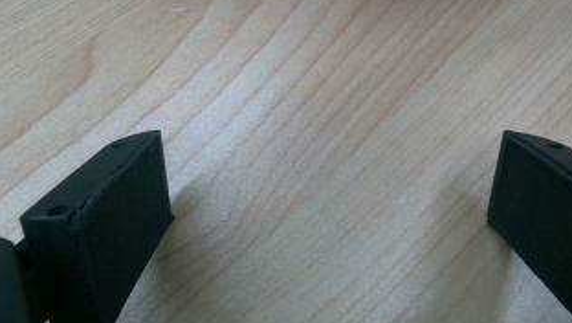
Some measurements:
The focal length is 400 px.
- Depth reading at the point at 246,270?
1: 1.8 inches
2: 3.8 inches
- 2
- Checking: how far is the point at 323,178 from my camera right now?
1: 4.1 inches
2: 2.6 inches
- 1
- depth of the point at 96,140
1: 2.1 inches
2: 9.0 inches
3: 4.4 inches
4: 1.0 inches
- 3
